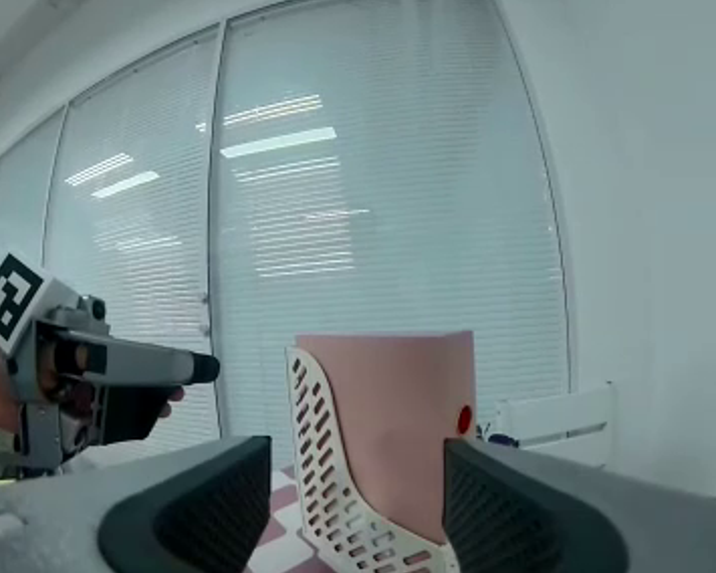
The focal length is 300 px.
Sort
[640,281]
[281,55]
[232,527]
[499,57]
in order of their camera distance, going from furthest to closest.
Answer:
[281,55] → [499,57] → [640,281] → [232,527]

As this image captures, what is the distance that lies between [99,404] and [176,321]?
3.024 feet

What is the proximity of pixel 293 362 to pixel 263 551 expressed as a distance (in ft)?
0.974

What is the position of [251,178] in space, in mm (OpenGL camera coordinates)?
(-356, 360, -960)

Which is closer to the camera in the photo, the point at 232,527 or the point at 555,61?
the point at 232,527

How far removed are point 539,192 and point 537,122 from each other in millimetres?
233

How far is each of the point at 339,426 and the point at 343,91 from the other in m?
1.006

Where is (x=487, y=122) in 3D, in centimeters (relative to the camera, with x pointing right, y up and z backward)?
(39.3, 50.5, -83.1)

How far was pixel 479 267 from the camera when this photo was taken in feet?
2.661

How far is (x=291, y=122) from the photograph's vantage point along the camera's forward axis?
0.950 metres

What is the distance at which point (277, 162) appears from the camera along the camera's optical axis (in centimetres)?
94.7

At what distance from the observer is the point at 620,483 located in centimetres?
4.5

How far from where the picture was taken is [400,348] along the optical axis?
0.266 m

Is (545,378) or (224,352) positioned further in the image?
(224,352)

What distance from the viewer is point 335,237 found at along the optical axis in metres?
0.892

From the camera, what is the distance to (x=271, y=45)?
99.9cm

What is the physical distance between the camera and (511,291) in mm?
790

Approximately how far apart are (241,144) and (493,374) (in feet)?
3.594

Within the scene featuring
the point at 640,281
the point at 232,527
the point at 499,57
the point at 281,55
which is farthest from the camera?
the point at 281,55

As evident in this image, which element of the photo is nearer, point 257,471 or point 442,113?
point 257,471

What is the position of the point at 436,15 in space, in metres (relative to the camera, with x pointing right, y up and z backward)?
(0.283, 0.996, -0.888)

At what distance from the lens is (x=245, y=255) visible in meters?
0.942

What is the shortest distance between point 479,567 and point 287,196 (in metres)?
0.974
